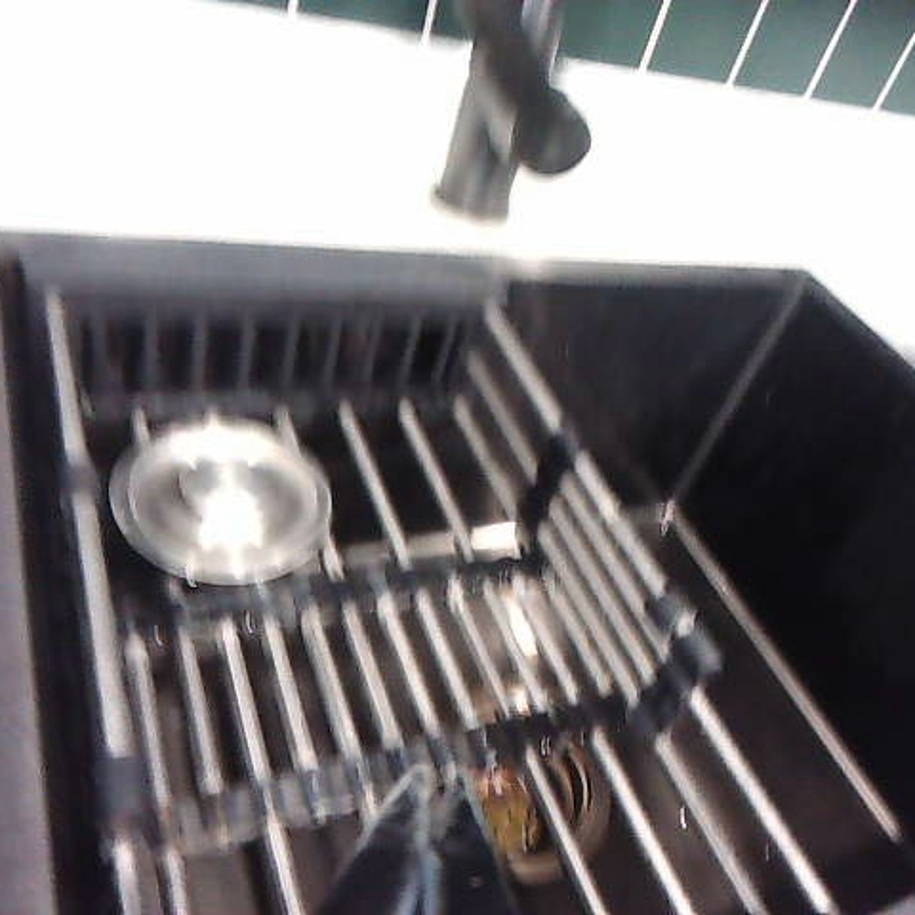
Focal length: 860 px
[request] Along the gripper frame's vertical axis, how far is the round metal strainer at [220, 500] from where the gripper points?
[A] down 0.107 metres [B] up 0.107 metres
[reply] [A] down 0.107 metres
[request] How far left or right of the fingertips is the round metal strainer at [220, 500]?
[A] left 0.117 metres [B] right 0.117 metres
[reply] [A] left 0.117 metres
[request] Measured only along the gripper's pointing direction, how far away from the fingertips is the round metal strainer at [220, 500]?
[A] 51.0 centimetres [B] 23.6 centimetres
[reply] [B] 23.6 centimetres
